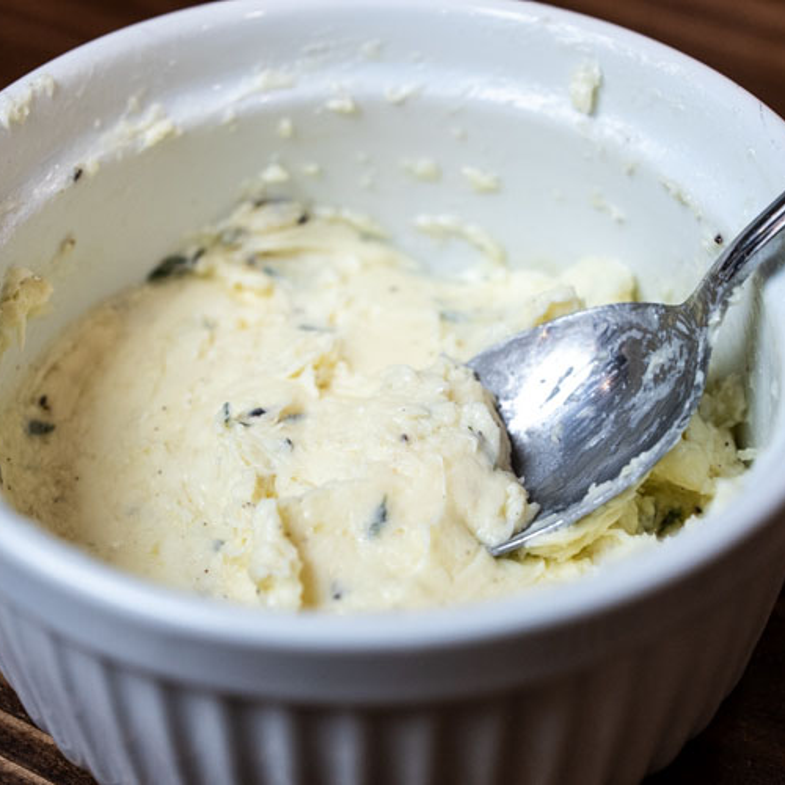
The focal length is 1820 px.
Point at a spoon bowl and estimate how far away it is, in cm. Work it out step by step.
Pixel: (595, 401)
Endpoints: (492, 551), (683, 306)
Size in pixels = √((683 − 492)² + (551 − 306)²) = 311 px
True size ≈ 2.8 cm
Distance = focal length × true size / size in pixels = 1820 × 2.8 / 311 = 16.4 cm
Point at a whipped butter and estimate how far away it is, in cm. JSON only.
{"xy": [316, 423], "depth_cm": 16.7}
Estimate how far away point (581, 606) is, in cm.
12.4
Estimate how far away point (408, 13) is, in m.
0.176
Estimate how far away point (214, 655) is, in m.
0.124
